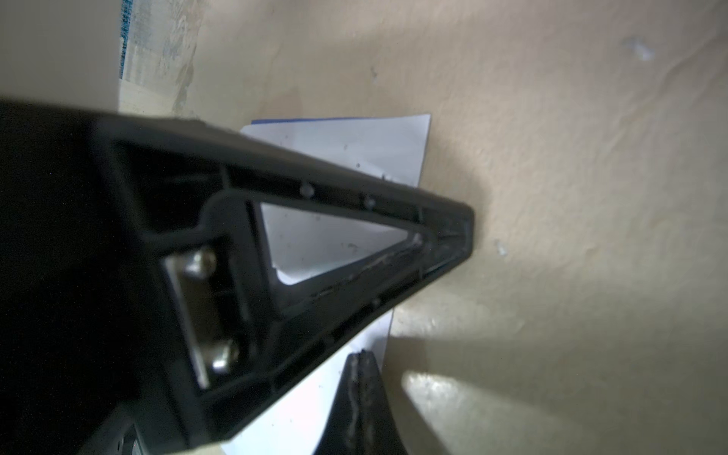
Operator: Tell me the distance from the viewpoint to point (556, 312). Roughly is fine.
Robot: 0.07 meters
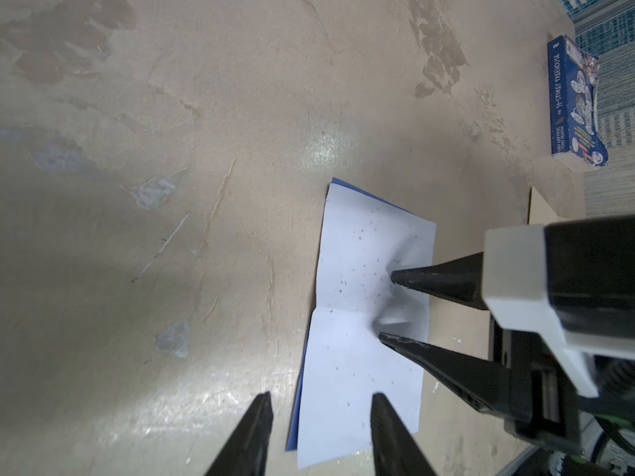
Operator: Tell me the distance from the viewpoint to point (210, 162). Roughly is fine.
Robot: 0.15 meters
